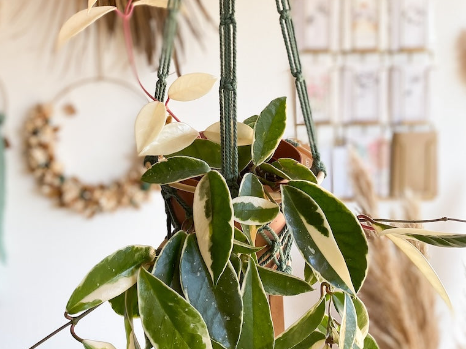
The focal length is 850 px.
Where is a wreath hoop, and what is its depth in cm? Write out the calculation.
Pixel: (72, 183)
Opposite edges: (27, 119), (137, 207)
Size in the image = √((137 − 27)² + (207 − 119)²) = 141 px
Physical size ≈ 25.2 cm
Depth = focal length × physical size ÷ size in the image = 850 × 25.2 ÷ 141 = 151.9 cm
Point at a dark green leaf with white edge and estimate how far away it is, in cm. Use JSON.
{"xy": [255, 326], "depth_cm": 76.2}
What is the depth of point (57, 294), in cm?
152.6
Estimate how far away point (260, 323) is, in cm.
76.3
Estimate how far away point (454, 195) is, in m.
1.560
